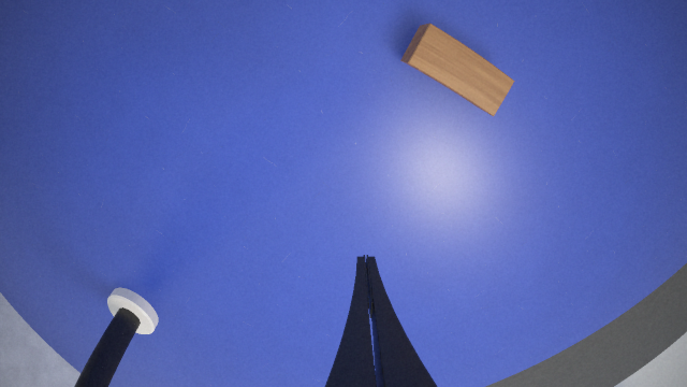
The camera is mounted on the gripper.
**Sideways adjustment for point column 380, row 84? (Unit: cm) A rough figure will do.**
right by 2 centimeters

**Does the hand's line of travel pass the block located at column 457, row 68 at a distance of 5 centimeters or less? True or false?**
false

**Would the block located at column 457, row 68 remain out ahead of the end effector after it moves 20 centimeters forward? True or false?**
false

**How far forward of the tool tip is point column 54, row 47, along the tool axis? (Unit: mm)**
about 151 millimeters

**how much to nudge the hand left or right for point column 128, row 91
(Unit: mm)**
left by 224 millimeters

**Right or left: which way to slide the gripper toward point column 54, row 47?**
left

